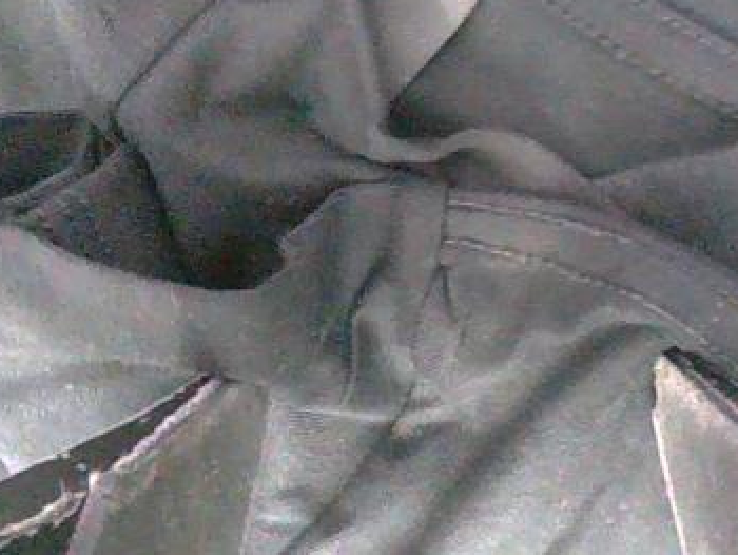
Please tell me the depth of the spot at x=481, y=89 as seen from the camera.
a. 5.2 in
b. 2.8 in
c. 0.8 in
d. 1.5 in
a
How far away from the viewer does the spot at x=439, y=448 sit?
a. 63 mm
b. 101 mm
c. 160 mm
c
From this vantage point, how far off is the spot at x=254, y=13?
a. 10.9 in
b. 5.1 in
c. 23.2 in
b
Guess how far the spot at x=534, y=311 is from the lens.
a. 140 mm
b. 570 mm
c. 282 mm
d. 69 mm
a
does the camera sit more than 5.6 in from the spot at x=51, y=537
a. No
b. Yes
a
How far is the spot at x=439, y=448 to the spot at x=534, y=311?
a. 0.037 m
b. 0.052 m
a
